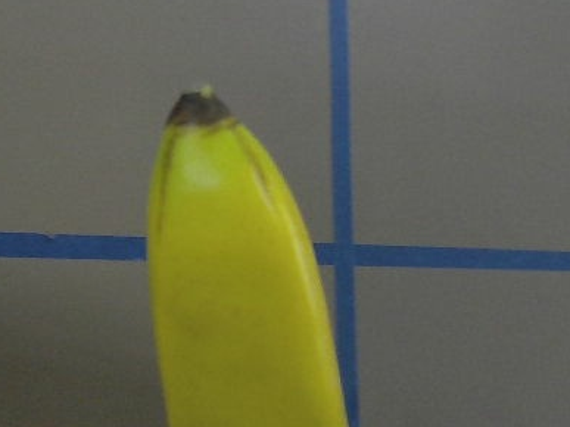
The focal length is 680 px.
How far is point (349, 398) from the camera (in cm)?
31.3
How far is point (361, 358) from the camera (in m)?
0.32
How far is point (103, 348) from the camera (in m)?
0.28
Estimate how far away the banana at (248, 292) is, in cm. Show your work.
Real size ≈ 3.4 cm
Opposite edges: (151, 307), (320, 281)
Size in pixels = sqrt((320 - 151)^2 + (307 - 281)^2) = 171 px
Depth = focal length * real size / size in pixels = 680 * 3.4 / 171 = 13.5 cm
